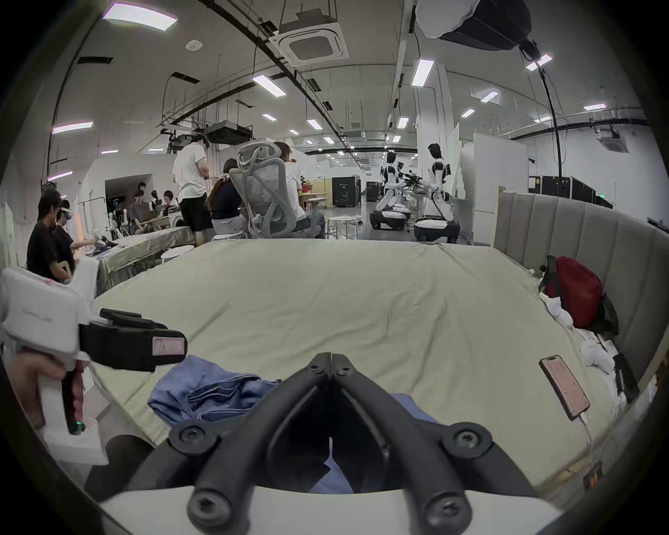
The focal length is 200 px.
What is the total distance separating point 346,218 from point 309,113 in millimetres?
6136

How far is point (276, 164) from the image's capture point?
1.15m

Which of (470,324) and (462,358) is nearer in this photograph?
(462,358)

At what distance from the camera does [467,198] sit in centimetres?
267.1

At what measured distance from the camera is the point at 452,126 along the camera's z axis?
4025 millimetres

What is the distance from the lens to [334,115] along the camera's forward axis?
20.691 feet

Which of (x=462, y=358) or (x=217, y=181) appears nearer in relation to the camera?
(x=462, y=358)

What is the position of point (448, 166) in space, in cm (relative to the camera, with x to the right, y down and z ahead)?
(166.0, -146.7, 233.2)

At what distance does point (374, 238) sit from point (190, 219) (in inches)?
103.91

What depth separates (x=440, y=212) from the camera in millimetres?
2672

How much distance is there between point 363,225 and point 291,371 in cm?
409.9

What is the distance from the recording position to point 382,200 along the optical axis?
11.812ft

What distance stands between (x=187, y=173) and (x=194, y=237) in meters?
0.75

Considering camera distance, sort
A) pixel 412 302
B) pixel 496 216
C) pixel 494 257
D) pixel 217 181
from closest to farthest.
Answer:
1. pixel 412 302
2. pixel 494 257
3. pixel 496 216
4. pixel 217 181

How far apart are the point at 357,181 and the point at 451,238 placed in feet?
16.72

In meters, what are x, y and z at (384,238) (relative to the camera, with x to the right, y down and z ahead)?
(0.813, -0.469, 3.124)

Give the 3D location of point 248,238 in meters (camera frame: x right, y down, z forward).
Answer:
(-0.838, -0.291, 1.816)

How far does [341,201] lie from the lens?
22.945 feet

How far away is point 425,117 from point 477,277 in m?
5.97

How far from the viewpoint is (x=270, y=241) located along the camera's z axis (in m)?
1.19

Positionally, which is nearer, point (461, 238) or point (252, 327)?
point (252, 327)

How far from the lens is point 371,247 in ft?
3.25

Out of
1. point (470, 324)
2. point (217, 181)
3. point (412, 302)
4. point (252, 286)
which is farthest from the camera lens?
point (217, 181)
